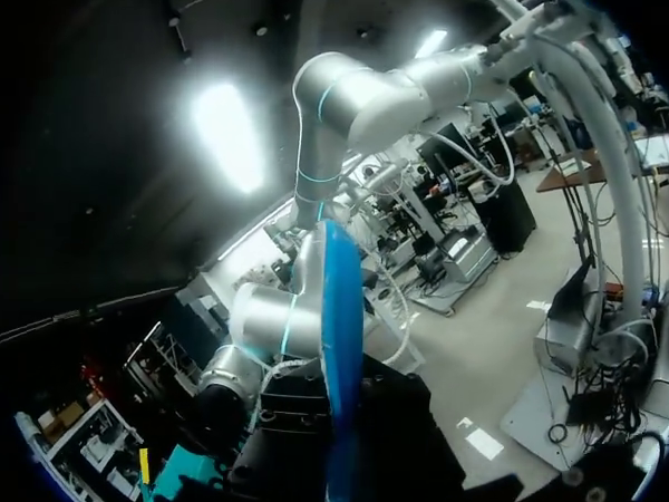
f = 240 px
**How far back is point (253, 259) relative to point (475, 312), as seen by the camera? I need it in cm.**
340 cm

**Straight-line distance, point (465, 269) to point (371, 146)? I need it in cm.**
162 cm

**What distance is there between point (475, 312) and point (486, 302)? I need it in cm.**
11 cm

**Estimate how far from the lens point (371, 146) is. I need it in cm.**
31 cm

